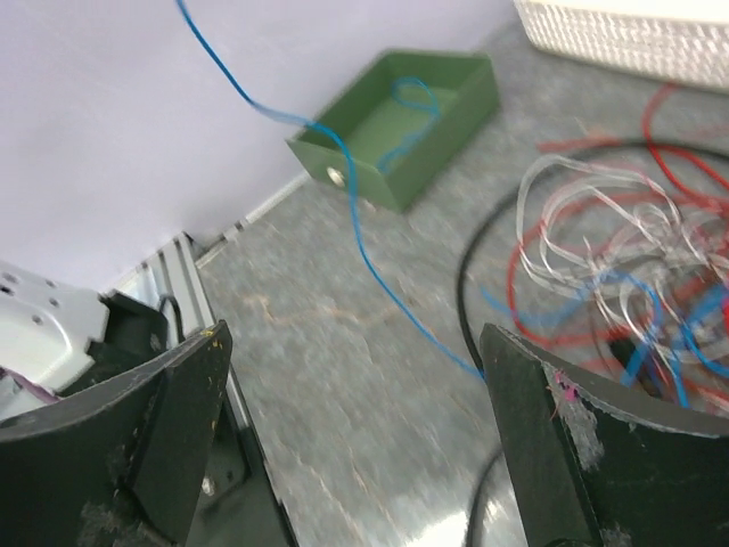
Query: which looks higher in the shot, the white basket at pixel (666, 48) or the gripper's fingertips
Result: the white basket at pixel (666, 48)
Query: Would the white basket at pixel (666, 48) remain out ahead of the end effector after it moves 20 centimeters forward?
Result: yep
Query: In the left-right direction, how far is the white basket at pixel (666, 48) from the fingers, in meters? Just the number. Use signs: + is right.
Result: 0.280
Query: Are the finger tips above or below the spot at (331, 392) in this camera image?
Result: above
